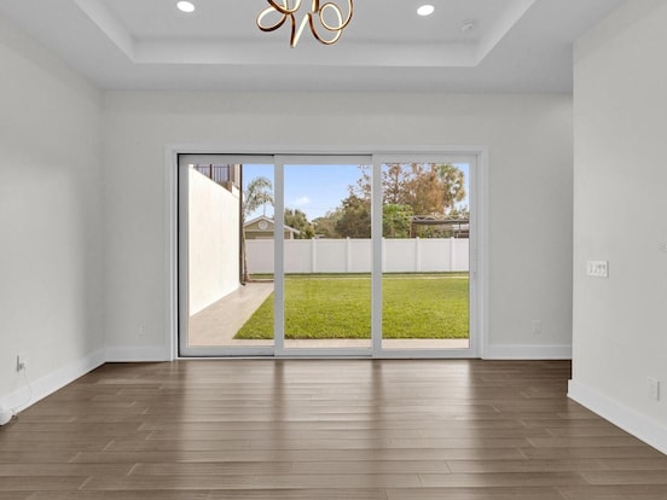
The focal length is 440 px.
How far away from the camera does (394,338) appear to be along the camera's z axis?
4666 millimetres

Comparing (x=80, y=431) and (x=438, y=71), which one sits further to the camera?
(x=438, y=71)

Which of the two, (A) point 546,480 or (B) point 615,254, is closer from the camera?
(A) point 546,480

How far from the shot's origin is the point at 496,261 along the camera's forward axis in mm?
4566

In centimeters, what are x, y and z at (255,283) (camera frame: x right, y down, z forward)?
(-82, 35, 463)

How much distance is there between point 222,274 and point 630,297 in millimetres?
3544

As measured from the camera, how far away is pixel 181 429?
2785mm

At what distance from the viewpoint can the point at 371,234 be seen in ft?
15.2

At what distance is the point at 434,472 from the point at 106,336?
352 centimetres

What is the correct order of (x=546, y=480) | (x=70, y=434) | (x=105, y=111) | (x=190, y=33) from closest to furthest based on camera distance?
(x=546, y=480) → (x=70, y=434) → (x=190, y=33) → (x=105, y=111)

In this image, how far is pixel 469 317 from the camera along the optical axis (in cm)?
469

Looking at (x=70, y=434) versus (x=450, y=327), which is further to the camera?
(x=450, y=327)

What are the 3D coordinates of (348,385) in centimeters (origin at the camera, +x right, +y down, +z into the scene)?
(12, 113, 368)

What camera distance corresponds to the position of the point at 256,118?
442 centimetres

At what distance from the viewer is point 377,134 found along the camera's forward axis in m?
4.50

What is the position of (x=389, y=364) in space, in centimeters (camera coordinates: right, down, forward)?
(55, 113, 439)

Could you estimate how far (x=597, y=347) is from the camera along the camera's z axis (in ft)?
10.5

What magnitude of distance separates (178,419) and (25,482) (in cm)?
93

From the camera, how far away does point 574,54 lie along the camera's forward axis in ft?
11.4

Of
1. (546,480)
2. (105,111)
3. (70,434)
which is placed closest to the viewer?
(546,480)

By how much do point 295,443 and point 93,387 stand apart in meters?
2.05

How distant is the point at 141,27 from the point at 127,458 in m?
3.18

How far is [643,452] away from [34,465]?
337 centimetres
